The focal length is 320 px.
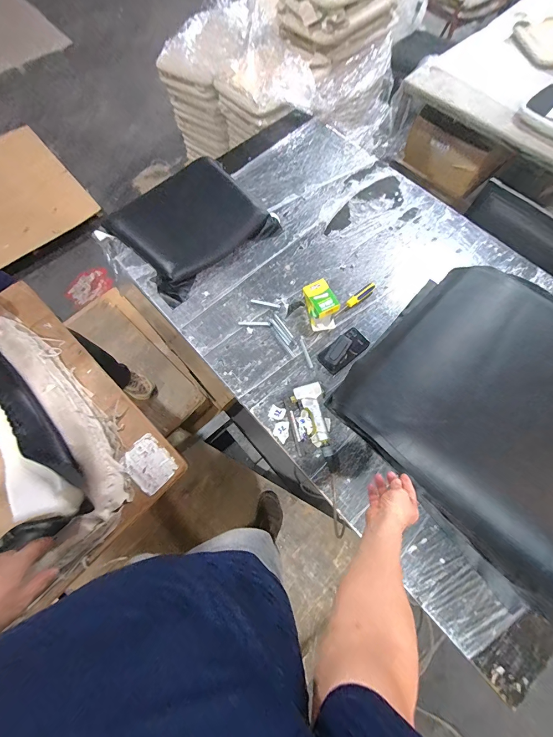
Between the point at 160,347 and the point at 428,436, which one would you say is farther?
the point at 160,347

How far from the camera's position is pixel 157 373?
1.607 m

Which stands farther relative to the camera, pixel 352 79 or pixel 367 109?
pixel 367 109

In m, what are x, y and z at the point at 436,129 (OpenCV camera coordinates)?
(0.930, -1.383, 1.835)

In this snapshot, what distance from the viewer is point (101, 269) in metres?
2.054

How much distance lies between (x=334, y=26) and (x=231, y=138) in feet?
2.111

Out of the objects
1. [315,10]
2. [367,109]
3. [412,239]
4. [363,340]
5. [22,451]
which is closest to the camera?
[22,451]

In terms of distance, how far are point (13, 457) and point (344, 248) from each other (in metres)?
1.094

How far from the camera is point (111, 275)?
2020 millimetres

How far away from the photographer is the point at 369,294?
106.2 cm

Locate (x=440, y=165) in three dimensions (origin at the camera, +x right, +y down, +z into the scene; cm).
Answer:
(101.3, -125.6, 195.7)

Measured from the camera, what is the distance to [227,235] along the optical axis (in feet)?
3.739

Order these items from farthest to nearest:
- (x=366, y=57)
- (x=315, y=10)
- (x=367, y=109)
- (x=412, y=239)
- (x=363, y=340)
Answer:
(x=367, y=109) → (x=366, y=57) → (x=315, y=10) → (x=412, y=239) → (x=363, y=340)

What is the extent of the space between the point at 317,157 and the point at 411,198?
0.420 m

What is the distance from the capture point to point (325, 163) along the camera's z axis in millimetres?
1286

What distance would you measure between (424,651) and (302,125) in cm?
225.6

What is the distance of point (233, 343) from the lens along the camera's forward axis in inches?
40.42

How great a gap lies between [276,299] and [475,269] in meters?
0.613

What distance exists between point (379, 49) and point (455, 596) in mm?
2215

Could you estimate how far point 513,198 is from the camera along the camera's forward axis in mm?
1136

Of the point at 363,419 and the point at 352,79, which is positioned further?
the point at 352,79

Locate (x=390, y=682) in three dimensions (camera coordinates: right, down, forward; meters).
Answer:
(0.104, 0.287, 0.288)

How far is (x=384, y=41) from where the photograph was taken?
1504mm
